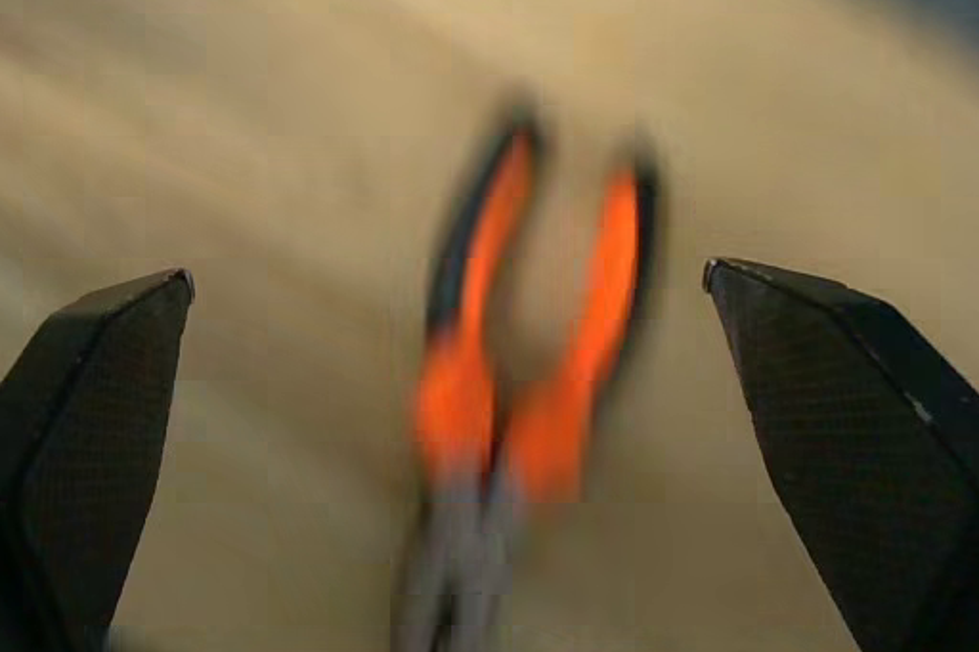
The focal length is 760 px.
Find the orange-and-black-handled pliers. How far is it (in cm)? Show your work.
Location: (490, 471)
Endpoints: (420, 383), (587, 437)
Span in the image = sqrt((587 - 420)^2 + (437 - 383)^2) = 176 px
Actual span ≈ 4.2 cm
Depth = focal length * actual span / span in the image = 760 * 4.2 / 176 = 18.1 cm
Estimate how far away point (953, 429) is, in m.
0.064
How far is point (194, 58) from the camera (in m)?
0.215
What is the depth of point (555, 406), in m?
0.180
